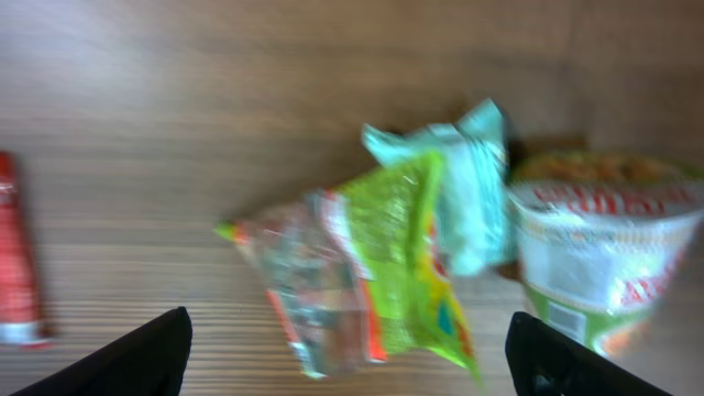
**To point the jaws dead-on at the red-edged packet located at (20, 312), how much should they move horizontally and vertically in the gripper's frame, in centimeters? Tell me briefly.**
It's 24.1 centimeters left and 11.3 centimeters down.

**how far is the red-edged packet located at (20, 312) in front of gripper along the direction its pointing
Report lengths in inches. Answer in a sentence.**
The remaining forward travel before the fingers are even with the red-edged packet located at (20, 312) is 5.0 inches.

